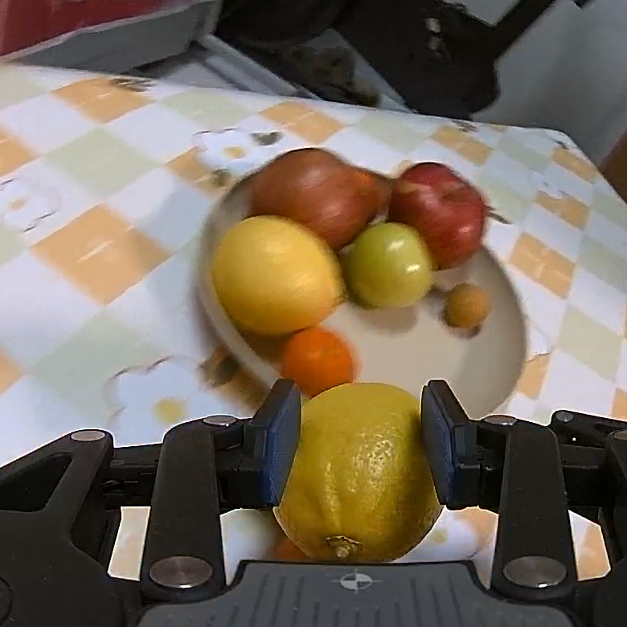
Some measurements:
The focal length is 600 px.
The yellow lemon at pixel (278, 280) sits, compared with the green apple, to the left in the photo.
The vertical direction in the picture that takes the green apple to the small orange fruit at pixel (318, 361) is down.
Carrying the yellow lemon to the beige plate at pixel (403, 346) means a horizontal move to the right in the frame.
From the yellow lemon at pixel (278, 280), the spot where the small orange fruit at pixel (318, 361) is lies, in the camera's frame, 18 mm right, 36 mm down and 3 mm back.
